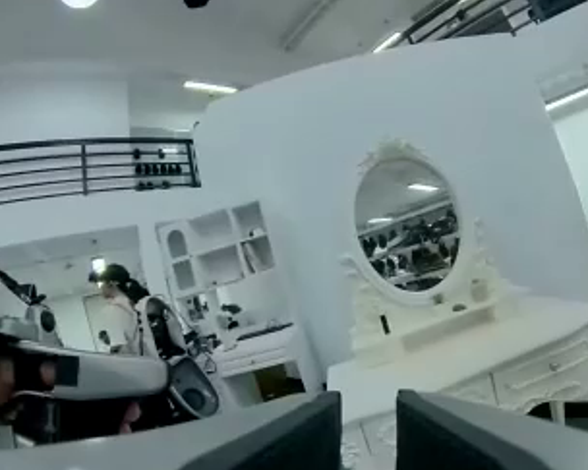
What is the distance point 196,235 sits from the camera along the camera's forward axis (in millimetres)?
2569

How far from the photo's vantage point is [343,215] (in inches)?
45.45

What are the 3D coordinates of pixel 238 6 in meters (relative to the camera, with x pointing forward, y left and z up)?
(4.311, 1.083, 3.768)

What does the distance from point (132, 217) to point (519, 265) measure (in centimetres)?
391.0

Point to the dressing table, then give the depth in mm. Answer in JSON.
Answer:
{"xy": [490, 345], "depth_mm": 748}

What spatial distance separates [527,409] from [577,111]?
4027 millimetres

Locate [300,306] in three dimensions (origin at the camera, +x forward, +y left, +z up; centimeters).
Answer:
(247.6, -4.6, -60.8)

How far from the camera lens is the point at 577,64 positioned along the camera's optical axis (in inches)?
79.32

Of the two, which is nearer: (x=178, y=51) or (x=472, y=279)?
(x=472, y=279)

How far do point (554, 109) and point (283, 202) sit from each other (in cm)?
354.4

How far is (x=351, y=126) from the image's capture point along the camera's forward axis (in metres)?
1.842

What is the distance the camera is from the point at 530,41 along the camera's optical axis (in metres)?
2.017

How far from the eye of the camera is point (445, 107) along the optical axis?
1294mm

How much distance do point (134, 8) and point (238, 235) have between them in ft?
13.631

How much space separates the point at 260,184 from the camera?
2703mm

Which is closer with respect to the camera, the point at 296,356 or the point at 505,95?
the point at 505,95

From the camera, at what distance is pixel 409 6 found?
4.545 metres

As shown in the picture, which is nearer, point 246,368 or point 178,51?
point 246,368
